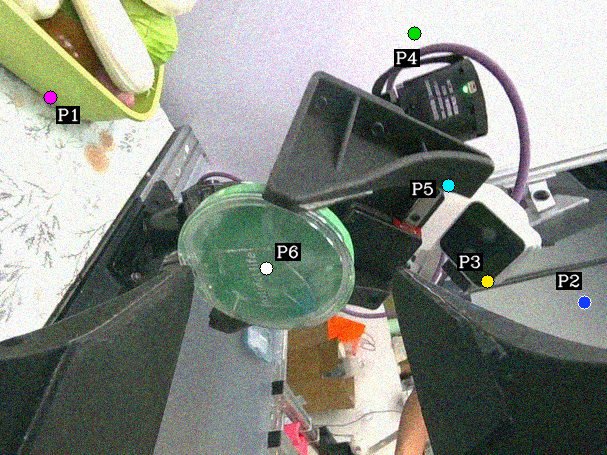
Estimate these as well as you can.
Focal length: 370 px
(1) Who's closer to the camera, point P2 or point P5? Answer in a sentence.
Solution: Weighing point P2 against point P5 for camera distance, the nearer is point P5.
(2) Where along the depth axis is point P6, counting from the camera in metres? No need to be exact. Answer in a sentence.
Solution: The camera sees point P6 at a depth of 0.15 m.
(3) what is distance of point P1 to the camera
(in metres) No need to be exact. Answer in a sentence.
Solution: The image puts point P1 at a depth of 0.40 m.
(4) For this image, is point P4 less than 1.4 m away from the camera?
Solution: yes
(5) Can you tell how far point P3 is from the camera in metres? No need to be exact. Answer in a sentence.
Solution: The camera sees point P3 at a depth of 0.22 m.
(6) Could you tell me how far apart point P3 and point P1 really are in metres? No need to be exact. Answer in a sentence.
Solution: In the real scene, point P3 and point P1 are separated by 0.45 m, point to point.
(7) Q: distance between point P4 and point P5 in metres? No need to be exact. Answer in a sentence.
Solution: The vector from point P4 to point P5 has a length of 0.54 m.
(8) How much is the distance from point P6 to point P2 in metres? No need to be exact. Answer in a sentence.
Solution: The 3D distance between point P6 and point P2 comes to 3.13 m.
